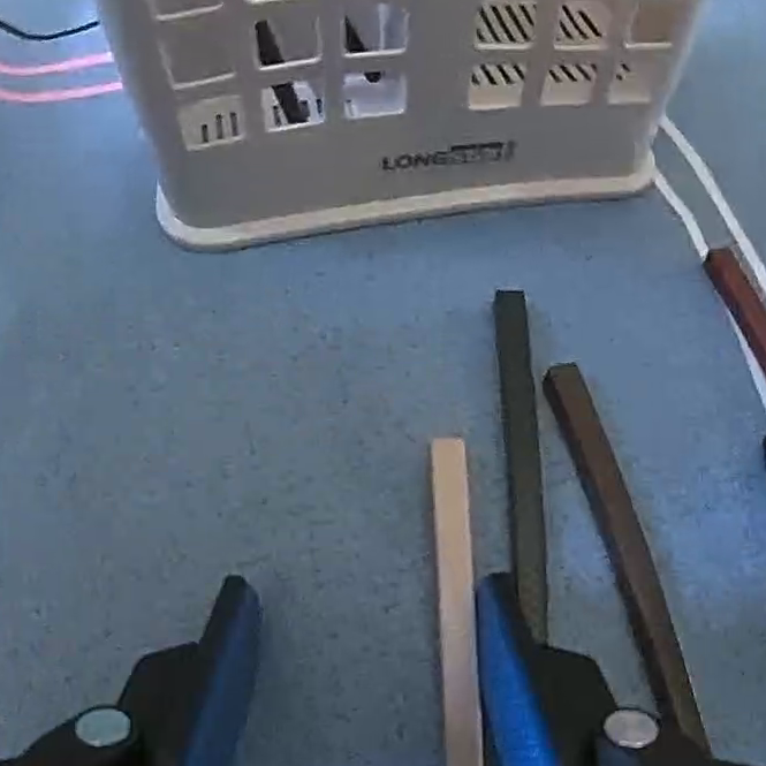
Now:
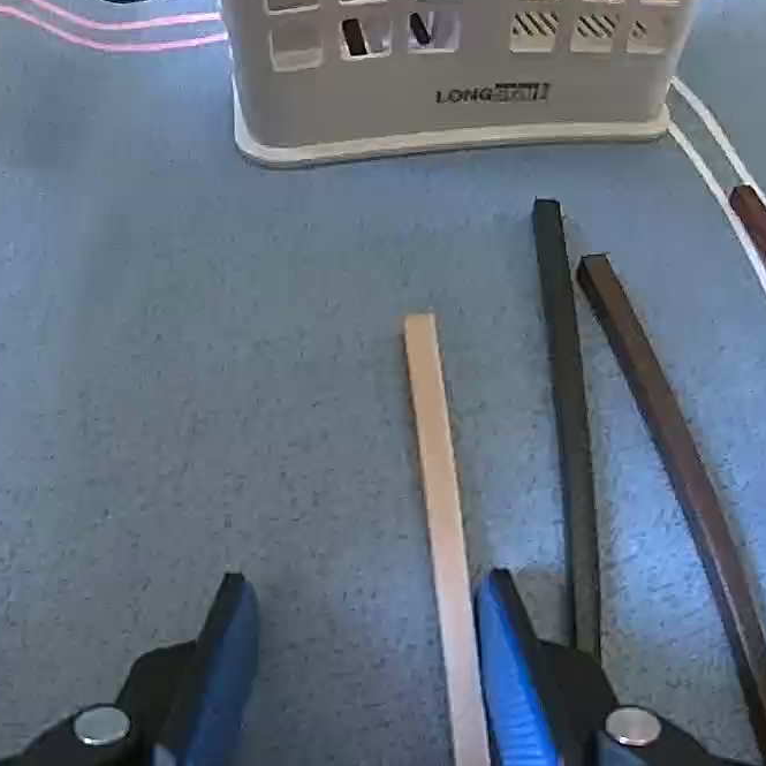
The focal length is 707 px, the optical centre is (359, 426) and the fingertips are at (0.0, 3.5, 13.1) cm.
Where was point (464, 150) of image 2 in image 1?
[415, 220]
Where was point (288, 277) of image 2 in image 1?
[215, 380]
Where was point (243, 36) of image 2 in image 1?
[150, 114]
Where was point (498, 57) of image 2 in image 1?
[453, 116]
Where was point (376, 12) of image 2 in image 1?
[304, 75]
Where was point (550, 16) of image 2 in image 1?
[513, 68]
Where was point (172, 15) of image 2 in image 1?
[95, 53]
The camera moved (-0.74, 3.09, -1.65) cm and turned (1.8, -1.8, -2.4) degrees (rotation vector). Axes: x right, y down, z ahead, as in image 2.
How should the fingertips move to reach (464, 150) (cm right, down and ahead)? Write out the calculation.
In image 1: (415, 220)
Lens distortion: too large to triangulate
Depth ≈ 18.1 cm
Right of the camera ≈ 2.9 cm
Down from the camera ≈ -7.5 cm
From the fingertips = (right, down, depth) − fingertips = (2.9, -7.5, 18.1) − (0.0, 3.5, 13.1) = (2.9, -11.0, 5.0) cm
Between the fingers? no
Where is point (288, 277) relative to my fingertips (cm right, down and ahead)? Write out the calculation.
In image 1: (215, 380)
Lens distortion: small
Without the rotation = (215, 380) rotated by (-1.8, 1.8, 2.4) degrees = (240, 397)
Disparity in y = 397 − 277 = 120 px
Pixels from centre = 397 − 426 = -29 px
Depth = (focal length × move down − pixels from centre × move ahead) ÷ disparity = (707 × 3.09 − (-29) × (-1.65)) ÷ 120 = (2184.63 − 47.85) ÷ 120 = 2136.78 ÷ 120 = 17.8 cm
Right of the camera = (x − centre x) × depth ÷ focal length = (288 − 359) × 17.8 ÷ 707 = -1.8 cm
Down from the camera = (y − centre y) × depth ÷ focal length = (277 − 426) × 17.8 ÷ 707 = -3.8 cm
From the fingertips = (right, down, depth) − fingertips = (-1.8, -3.8, 17.8) − (0.0, 3.5, 13.1) = (-1.8, -7.3, 4.7) cm
Between the fingers? no
